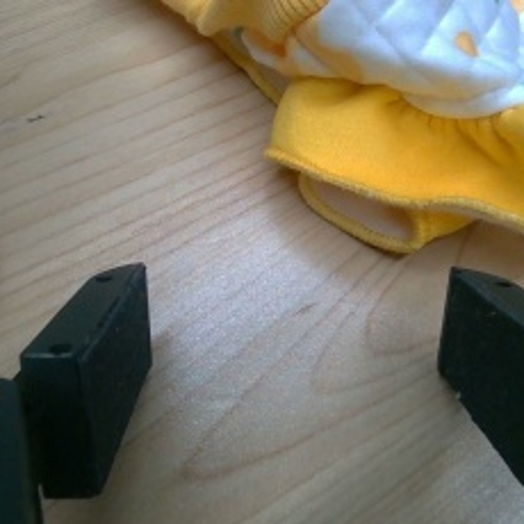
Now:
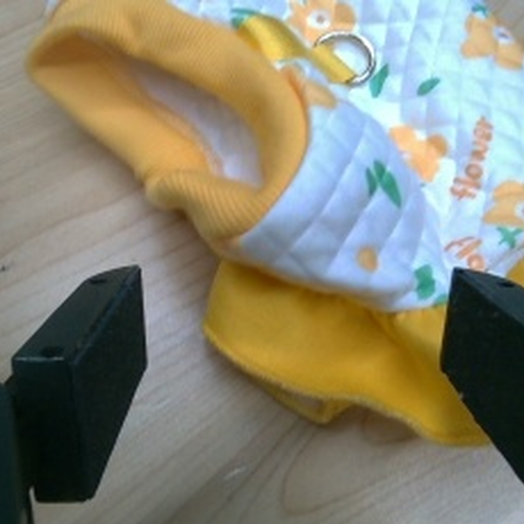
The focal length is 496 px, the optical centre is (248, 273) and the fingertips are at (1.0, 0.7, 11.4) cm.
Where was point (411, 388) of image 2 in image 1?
[523, 198]
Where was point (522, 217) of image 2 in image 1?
out of view
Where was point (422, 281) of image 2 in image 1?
out of view
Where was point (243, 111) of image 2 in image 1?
out of view
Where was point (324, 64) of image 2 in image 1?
out of view
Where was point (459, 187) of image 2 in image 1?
out of view
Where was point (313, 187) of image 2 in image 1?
out of view
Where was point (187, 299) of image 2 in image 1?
[245, 144]
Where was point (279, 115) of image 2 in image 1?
out of view
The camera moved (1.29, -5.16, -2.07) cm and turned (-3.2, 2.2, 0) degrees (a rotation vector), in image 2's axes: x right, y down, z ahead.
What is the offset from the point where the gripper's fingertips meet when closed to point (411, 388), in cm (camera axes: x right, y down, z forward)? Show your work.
In image 1: (523, 198)
Lens distortion: small
Without the rotation = (523, 198) rotated by (3.2, -2.2, 0) degrees = (501, 171)
Parallax in y = 171 − 388 = -217 px
Pixels from centre = 171 − 273 = -102 px
Depth = (focal length × move down − pixels from centre × move ahead) / parallax = (496 × (-5.16) − (-102) × (-2.07)) / (-217) = (-2559.36 − 211.14) / (-217) = -2770.5 / (-217) = 12.8 cm
Right of the camera = (x − centre x) × depth / focal length = (411 − 248) × 12.8 / 496 = 4.2 cm
Down from the camera = (y − centre y) × depth / focal length = (388 − 273) × 12.8 / 496 = 3.0 cm
From the fingertips = (right, down, depth) − fingertips = (4.2, 3.0, 12.8) − (1.0, 0.7, 11.4) = (3.2, 2.3, 1.4) cm
Between the fingers? no
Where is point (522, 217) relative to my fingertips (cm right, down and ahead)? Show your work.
In image 1: out of view, so can't triangulate
Estimated depth ≈ 14.4 cm
Right of the camera = (x − centre x) × depth / focal length = (522 − 248) × 14.4 / 496 = 8.0 cm
Down from the camera = (y − centre y) × depth / focal length = (217 − 273) × 14.4 / 496 = -1.6 cm
From the fingertips = (right, down, depth) − fingertips = (8.0, -1.6, 14.4) − (1.0, 0.7, 11.4) = (7.0, -2.3, 3.0) cm
Between the fingers? no
